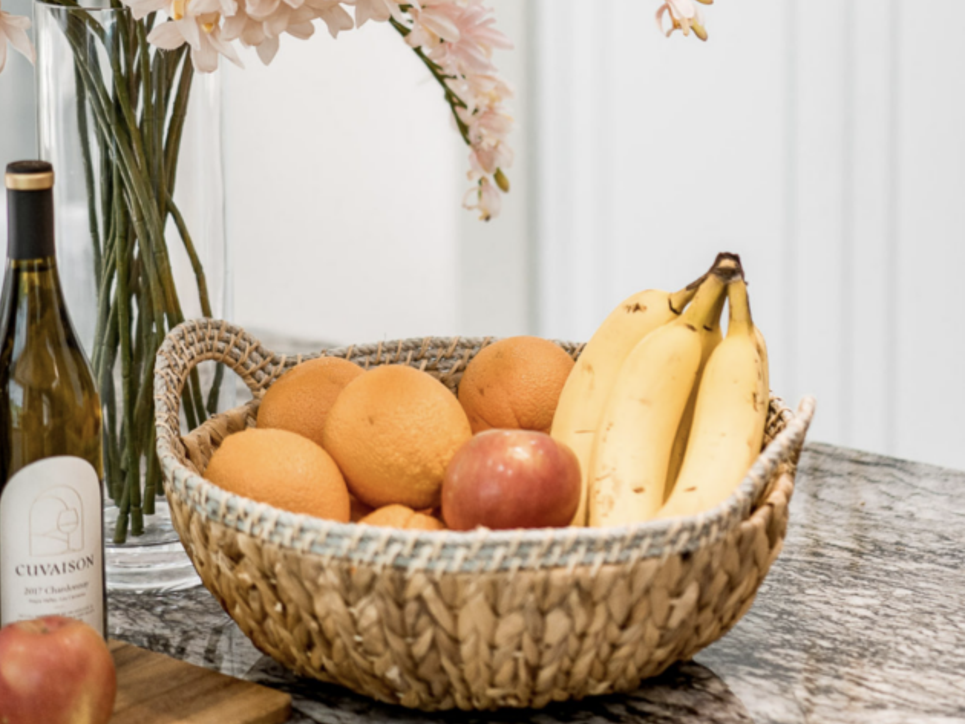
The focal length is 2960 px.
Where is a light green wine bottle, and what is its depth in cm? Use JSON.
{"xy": [42, 430], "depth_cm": 170.8}
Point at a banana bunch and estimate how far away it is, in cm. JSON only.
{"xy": [665, 401], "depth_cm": 174.2}
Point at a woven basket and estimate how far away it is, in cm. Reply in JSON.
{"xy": [461, 579], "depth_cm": 158.5}
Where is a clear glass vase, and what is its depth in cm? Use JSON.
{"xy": [134, 244], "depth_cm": 187.9}
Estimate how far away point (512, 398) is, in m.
1.835
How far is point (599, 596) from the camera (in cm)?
160.1
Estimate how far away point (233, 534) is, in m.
1.651
